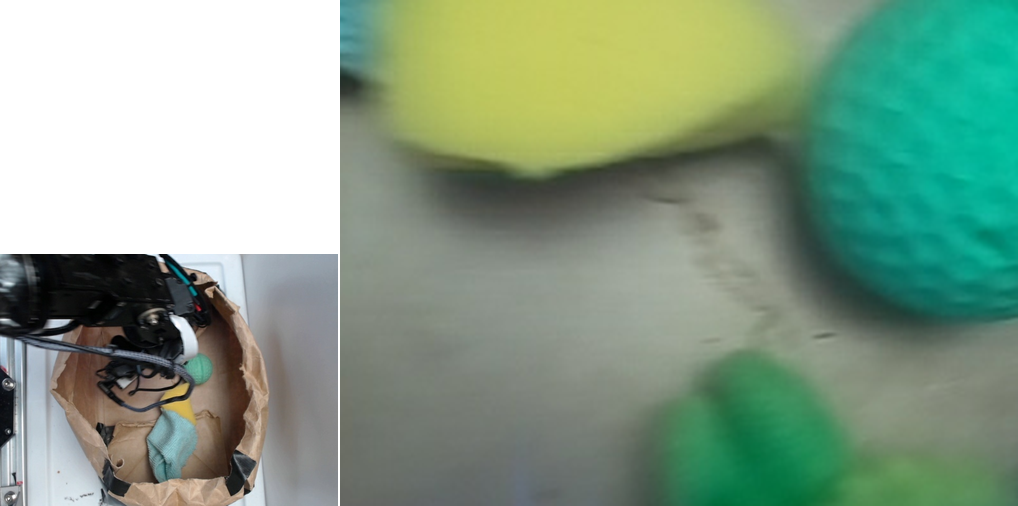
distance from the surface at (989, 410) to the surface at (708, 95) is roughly 6.2 cm
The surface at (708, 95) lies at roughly 9.7 cm from the camera.
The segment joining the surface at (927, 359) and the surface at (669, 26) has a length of 5.9 cm.
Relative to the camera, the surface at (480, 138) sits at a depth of 9.2 cm.
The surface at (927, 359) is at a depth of 12.0 cm.
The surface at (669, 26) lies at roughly 9.6 cm from the camera.
